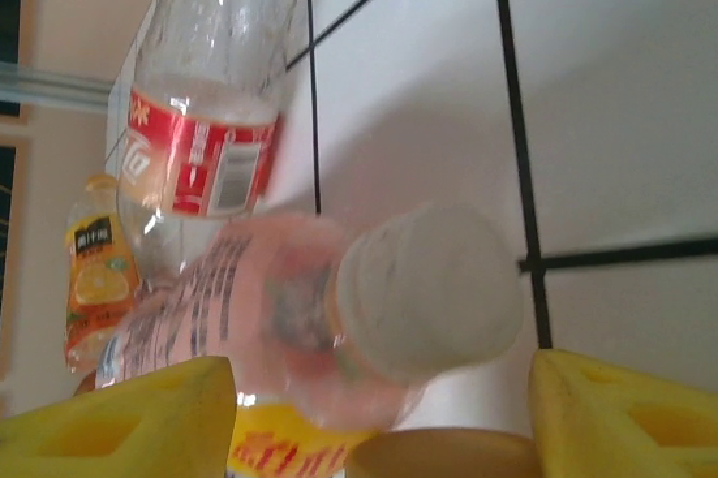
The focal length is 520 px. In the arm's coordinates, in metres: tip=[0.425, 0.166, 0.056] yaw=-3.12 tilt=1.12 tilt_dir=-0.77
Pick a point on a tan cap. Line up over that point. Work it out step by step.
Tan cap: pixel (501, 465)
Where the gripper would land: (380, 380)
Error right in the picture ≈ 0.016 m
Error up in the picture ≈ -0.013 m
Picture right, in the arm's axes = (cos(yaw), sin(yaw)) = (cos(-3.12), sin(-3.12)) = (-1.000, -0.022)
Picture up, in the arm's axes = (-sin(yaw), cos(yaw)) = (0.022, -1.000)
Move = error right × picture right + error up × picture up = 0.016 × (-1.000, -0.022) + (-0.013) × (0.022, -1.000) = (-0.016, 0.013) m
Goal = tip + move = (0.425, 0.166) + (-0.016, 0.013) = (0.409, 0.179) m
Distance to move = √((-0.016)² + 0.013²) = 0.021 m
Lined up already (within 0.02 m)? 0.021 ≥ 0.02, so no
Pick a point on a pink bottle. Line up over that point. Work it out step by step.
Pink bottle: pixel (318, 331)
Where the gripper would land: (380, 380)
Error right in the picture ≈ -0.019 m
Error up in the picture ≈ 0.008 m
Picture right, in the arm's axes = (cos(yaw), sin(yaw)) = (cos(-3.12), sin(-3.12)) = (-1.000, -0.022)
Picture up, in the arm's axes = (-sin(yaw), cos(yaw)) = (0.022, -1.000)
Move = error right × picture right + error up × picture up = -0.019 × (-1.000, -0.022) + 0.008 × (0.022, -1.000) = (0.019, -0.008) m
Goal = tip + move = (0.425, 0.166) + (0.019, -0.008) = (0.444, 0.158) m
Distance to move = √(0.019² + (-0.008)²) = 0.021 m
Lined up already (within 0.02 m)? 0.021 ≥ 0.02, so no
